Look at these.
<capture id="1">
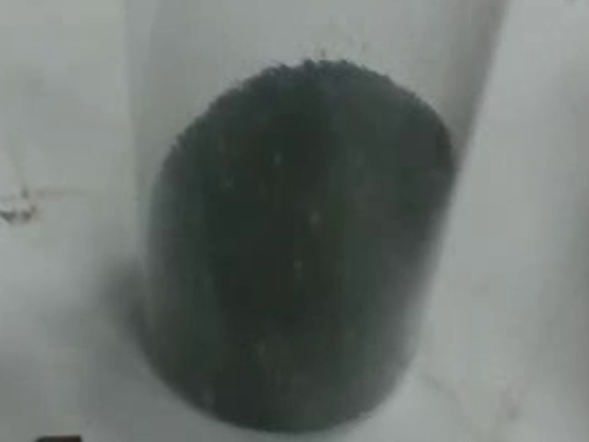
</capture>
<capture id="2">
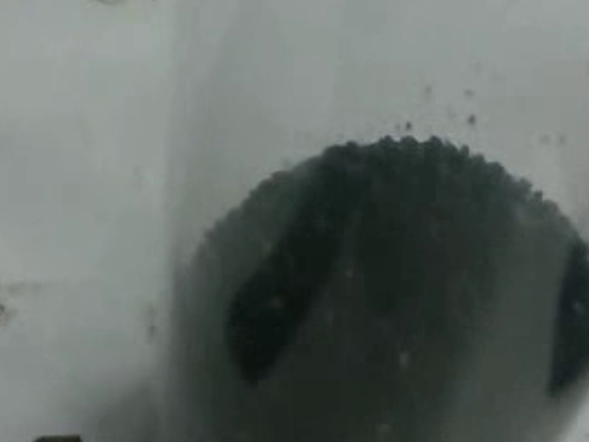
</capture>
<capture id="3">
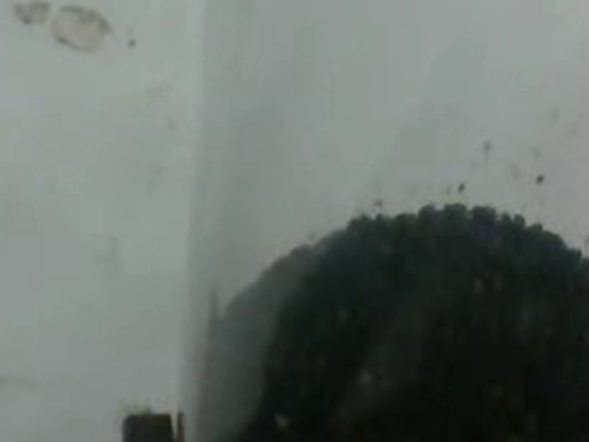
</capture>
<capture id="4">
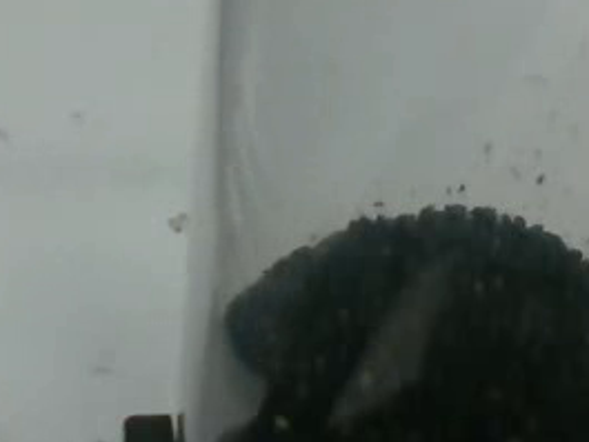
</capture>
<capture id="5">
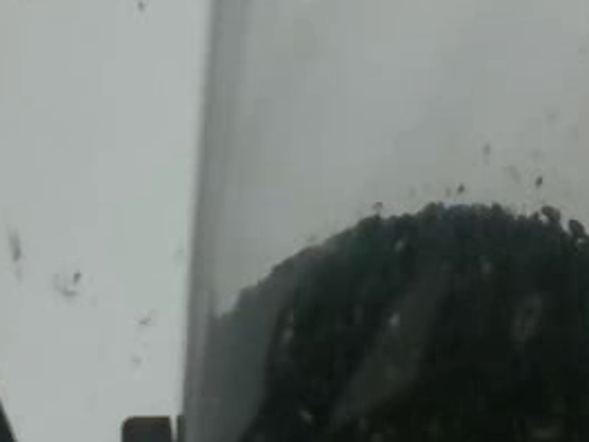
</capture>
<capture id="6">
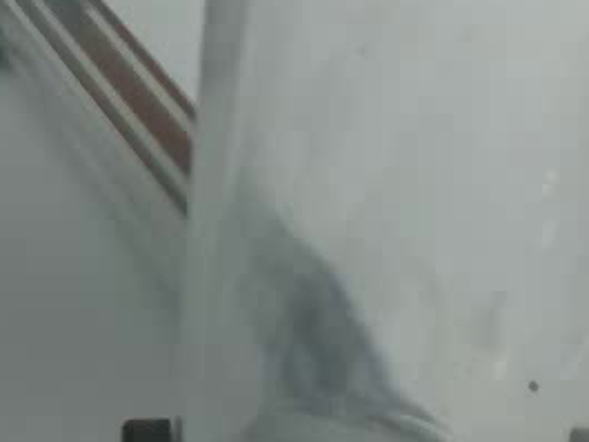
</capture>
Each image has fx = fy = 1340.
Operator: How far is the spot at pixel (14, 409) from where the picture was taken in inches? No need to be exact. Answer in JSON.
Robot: {"answer_in": 30}
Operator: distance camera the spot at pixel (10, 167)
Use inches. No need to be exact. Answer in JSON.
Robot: {"answer_in": 36}
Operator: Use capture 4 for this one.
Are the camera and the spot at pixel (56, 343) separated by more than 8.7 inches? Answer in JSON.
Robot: {"answer": true}
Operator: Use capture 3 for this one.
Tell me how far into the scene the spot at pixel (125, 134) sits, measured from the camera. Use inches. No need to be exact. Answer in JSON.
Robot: {"answer_in": 10}
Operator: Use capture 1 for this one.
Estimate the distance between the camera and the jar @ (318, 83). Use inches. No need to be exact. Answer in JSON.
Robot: {"answer_in": 8}
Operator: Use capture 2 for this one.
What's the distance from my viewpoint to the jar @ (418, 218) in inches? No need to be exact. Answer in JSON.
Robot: {"answer_in": 6}
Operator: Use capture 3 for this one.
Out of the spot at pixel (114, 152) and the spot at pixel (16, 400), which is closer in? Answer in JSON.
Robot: {"answer": "spot at pixel (16, 400)"}
